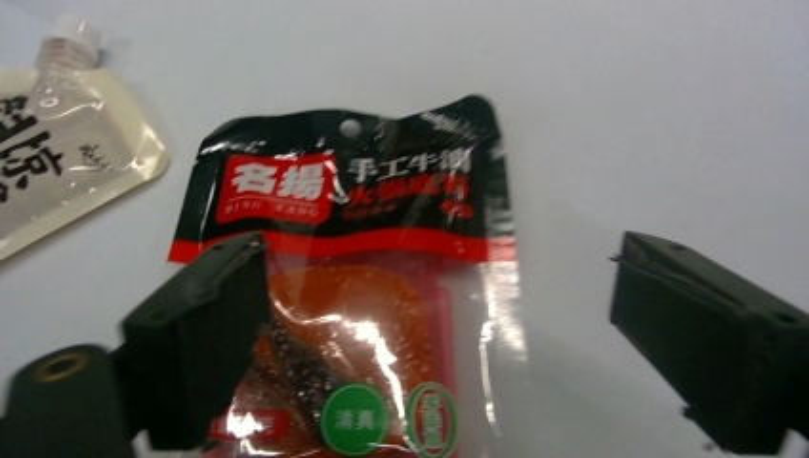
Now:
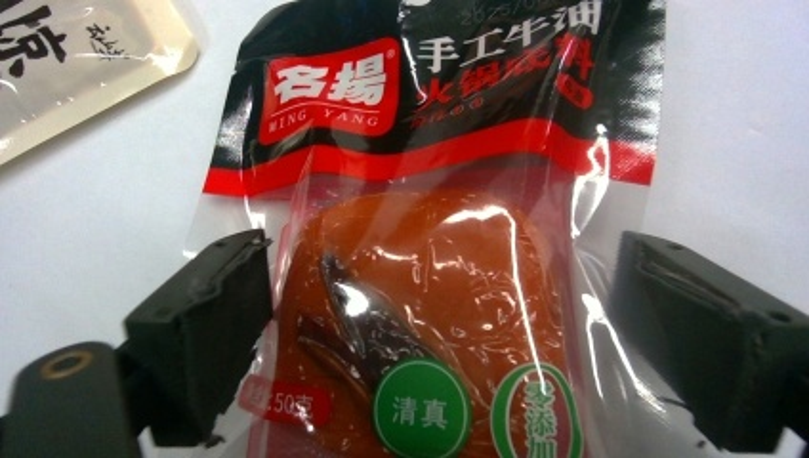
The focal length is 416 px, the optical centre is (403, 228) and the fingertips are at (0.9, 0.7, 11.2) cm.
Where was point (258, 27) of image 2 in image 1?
[219, 130]
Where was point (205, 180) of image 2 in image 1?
[169, 250]
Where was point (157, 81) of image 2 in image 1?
[136, 185]
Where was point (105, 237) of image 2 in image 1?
[89, 312]
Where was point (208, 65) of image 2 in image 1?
[177, 170]
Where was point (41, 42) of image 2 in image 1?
[42, 161]
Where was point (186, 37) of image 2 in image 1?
[159, 150]
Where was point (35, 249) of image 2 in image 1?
[29, 326]
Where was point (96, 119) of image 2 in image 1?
[84, 217]
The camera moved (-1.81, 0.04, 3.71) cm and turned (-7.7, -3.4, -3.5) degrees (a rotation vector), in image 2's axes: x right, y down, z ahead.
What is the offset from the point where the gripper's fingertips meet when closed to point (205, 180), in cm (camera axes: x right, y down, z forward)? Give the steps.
Same point in image 1: (169, 250)
Lens distortion: small
Without the rotation = (169, 250) rotated by (7.7, 3.4, 3.5) degrees = (200, 181)
Parallax in x = 200 - 205 = -5 px, too small to triangulate
Depth by eye ≈ 12.1 cm
Right of the camera = (x - centre x) * depth / focal length = (205 - 403) * 12.1 / 416 = -5.8 cm
Down from the camera = (y - centre y) * depth / focal length = (180 - 228) * 12.1 / 416 = -1.4 cm
Offset = (right, down, depth) - fingertips = (-5.8, -1.4, 12.1) - (0.9, 0.7, 11.2) = (-6.7, -2.1, 0.9) cm
Between the fingers? no
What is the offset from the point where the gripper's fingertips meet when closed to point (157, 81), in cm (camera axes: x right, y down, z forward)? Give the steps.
Same point in image 1: (136, 185)
Lens distortion: small
Without the rotation = (136, 185) rotated by (7.7, 3.4, 3.5) degrees = (168, 114)
Parallax in y = 114 - 81 = 33 px
Pixels from centre = 114 - 228 = -114 px
Depth = (focal length * move down - pixels from centre * move ahead) / parallax = (416 * 0.04 - (-114) * 3.71) / 33 = (16.64 - (-422.94)) / 33 = 439.58 / 33 = 13.3 cm
Right of the camera ≈ -8.0 cm
Down from the camera ≈ -4.8 cm
Offset = (right, down, depth) - fingertips = (-8.0, -4.8, 13.3) - (0.9, 0.7, 11.2) = (-8.9, -5.5, 2.1) cm
Between the fingers? no
